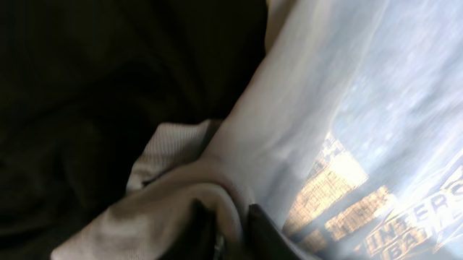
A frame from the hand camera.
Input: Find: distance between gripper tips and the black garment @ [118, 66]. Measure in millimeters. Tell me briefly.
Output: Around 85 mm to the black garment @ [118, 66].
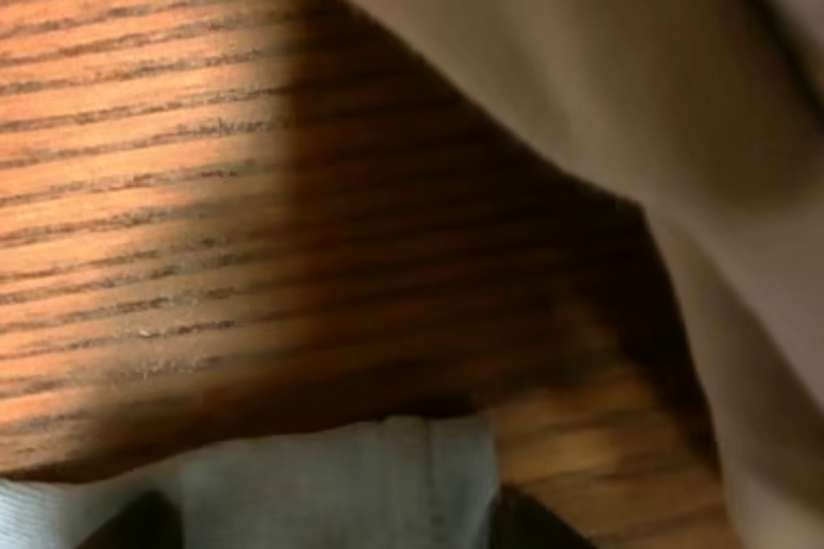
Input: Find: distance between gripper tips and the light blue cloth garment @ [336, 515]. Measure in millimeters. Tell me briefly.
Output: Around 2 mm to the light blue cloth garment @ [336, 515].
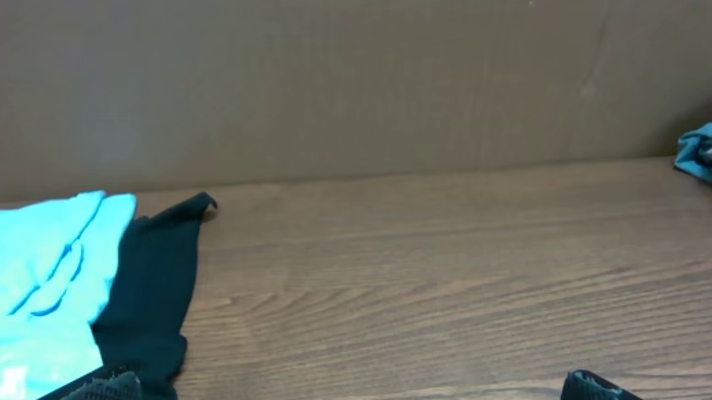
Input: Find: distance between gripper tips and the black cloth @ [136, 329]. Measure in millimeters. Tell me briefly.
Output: Around 312 mm to the black cloth @ [136, 329].
